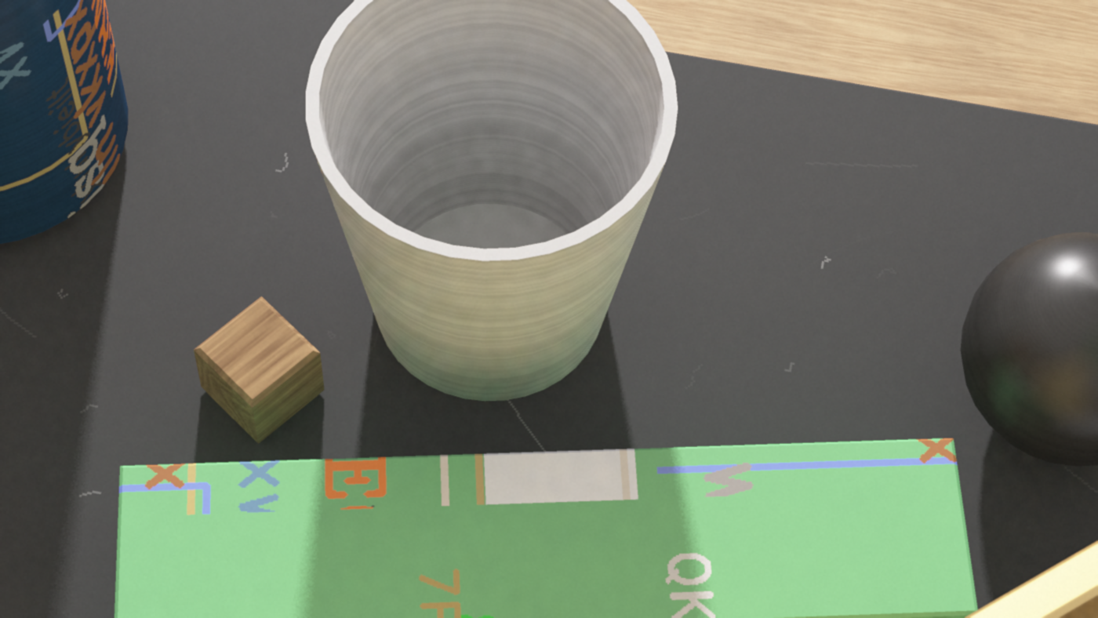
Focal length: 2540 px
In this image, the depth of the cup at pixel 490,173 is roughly 25.7 inches.
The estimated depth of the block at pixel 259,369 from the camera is 24.2 inches.
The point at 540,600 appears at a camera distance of 22.6 inches.
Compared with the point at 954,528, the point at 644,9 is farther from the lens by 43.8 inches.
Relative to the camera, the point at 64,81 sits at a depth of 24.1 inches.
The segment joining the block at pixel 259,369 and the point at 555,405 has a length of 3.0 inches.
